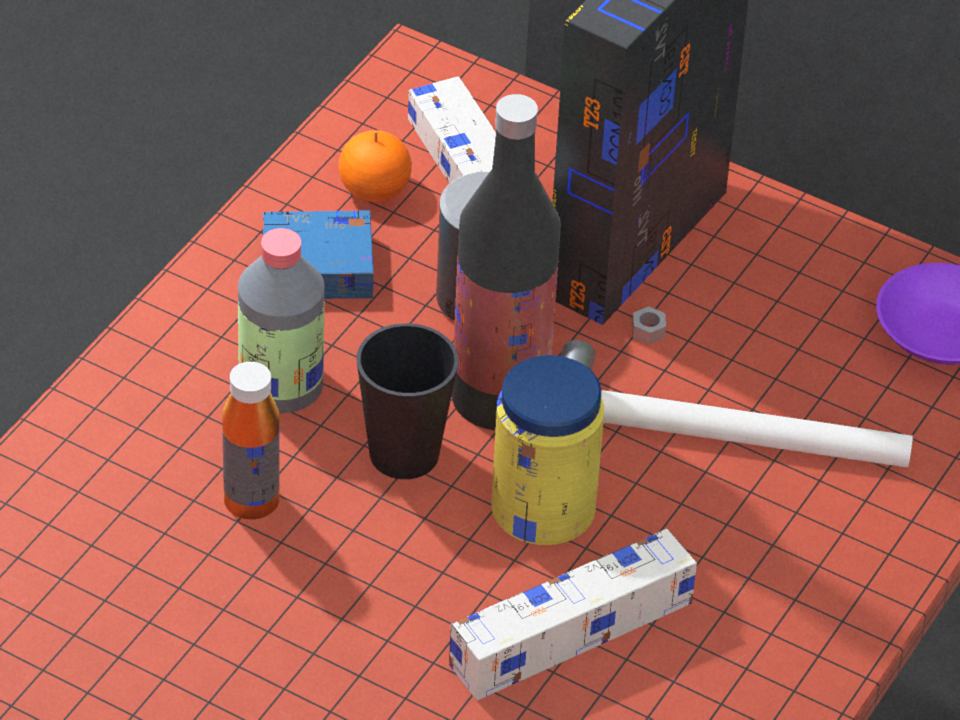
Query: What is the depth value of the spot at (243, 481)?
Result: ~2.75 metres.
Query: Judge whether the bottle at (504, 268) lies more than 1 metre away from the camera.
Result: Yes.
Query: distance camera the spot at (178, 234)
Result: ~3.97 metres.
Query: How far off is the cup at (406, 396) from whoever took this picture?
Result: ~2.73 metres.
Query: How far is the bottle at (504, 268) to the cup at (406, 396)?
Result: ~0.12 metres.
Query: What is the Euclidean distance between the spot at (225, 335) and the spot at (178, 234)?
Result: ~1.07 metres.
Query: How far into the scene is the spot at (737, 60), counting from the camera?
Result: ~2.94 metres.
